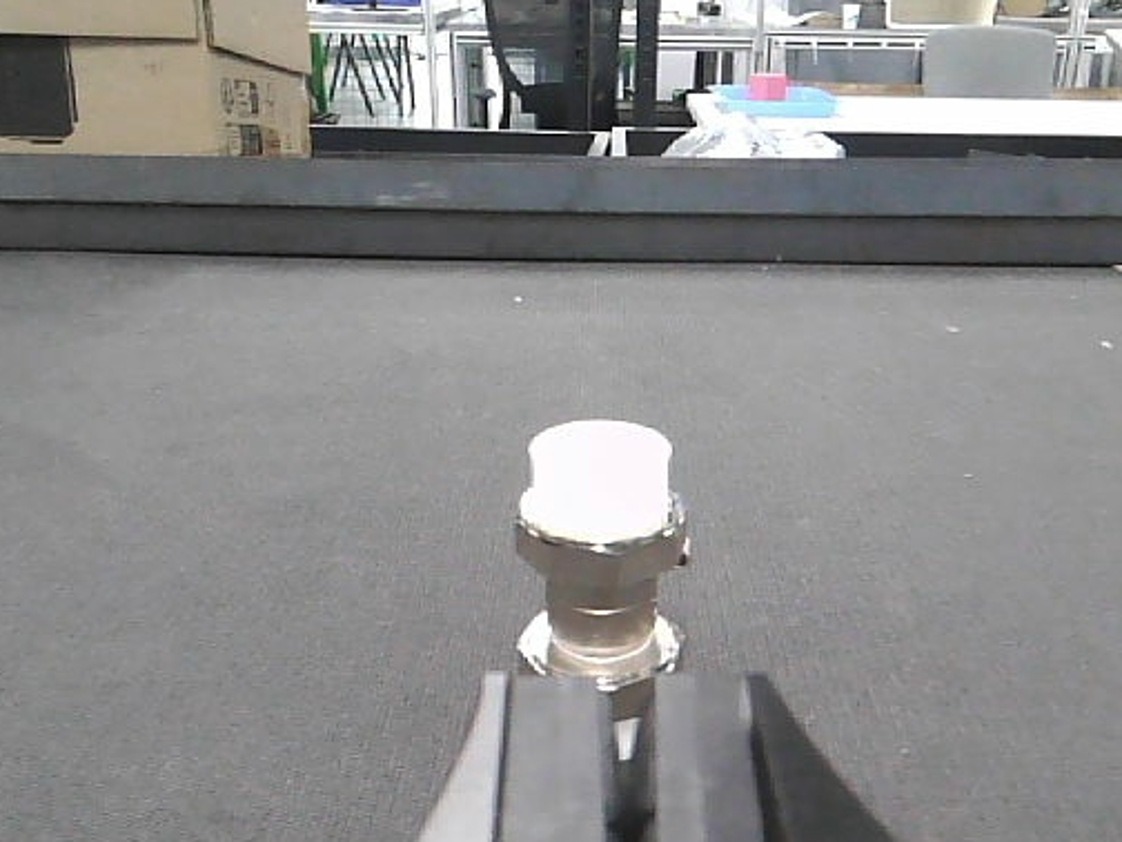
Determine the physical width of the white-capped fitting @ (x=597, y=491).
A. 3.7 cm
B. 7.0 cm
A.
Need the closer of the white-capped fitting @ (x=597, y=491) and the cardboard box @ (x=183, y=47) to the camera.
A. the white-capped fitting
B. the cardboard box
A.
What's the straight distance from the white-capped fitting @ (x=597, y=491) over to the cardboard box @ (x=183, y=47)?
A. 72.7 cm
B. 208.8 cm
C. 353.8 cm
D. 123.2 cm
A.
